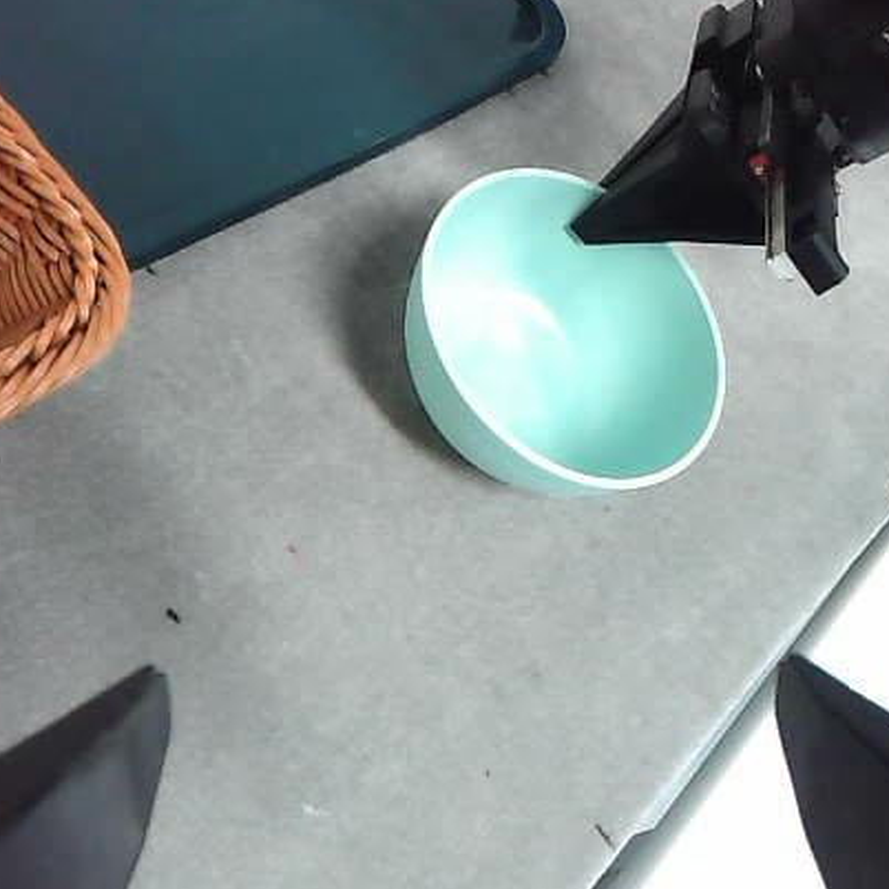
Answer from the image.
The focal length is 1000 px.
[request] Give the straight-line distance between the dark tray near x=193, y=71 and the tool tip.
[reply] 33.1 centimeters
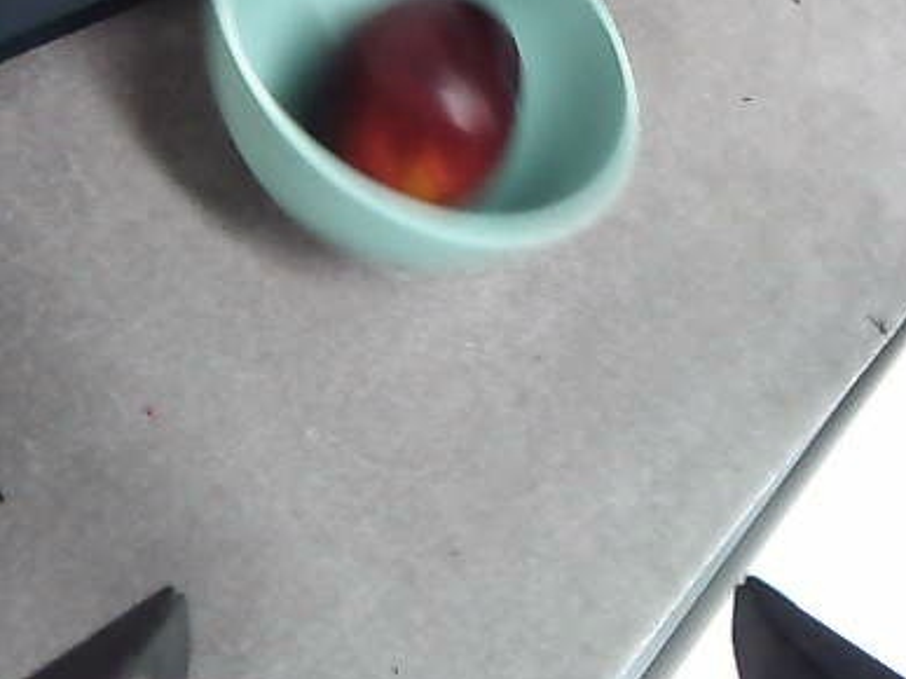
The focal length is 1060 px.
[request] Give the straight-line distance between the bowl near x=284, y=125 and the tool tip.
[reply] 17.4 centimeters
